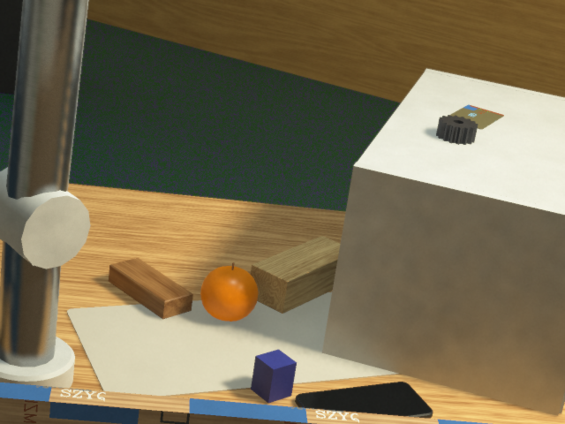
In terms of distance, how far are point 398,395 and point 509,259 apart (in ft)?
0.669

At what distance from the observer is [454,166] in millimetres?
1459

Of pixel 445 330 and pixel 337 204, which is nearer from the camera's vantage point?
pixel 445 330

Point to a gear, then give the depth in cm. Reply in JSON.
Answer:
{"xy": [456, 130], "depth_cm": 153.1}

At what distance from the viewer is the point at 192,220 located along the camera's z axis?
1.827 meters

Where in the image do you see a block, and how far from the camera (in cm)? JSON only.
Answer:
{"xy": [297, 274], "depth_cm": 159.4}

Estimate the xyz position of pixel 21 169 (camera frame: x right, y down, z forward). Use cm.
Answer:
(-26.3, -4.3, 124.1)

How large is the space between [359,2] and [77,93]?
12.451ft

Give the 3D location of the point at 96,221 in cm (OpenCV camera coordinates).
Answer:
(-26.8, 1.3, 177.8)

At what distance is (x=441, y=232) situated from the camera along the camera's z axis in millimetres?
1411

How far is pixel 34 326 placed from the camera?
1310 mm

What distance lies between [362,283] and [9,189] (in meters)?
0.439

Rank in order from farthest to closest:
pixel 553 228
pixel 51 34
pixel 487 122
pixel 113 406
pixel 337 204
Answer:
1. pixel 337 204
2. pixel 487 122
3. pixel 553 228
4. pixel 51 34
5. pixel 113 406

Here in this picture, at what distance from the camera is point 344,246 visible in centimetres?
145.2

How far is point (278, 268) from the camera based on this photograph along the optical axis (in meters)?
1.604

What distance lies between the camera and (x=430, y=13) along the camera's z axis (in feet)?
15.810

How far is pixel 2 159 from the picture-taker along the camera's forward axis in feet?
12.704

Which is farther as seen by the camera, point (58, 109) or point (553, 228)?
point (553, 228)

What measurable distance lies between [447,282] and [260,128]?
3.076 metres
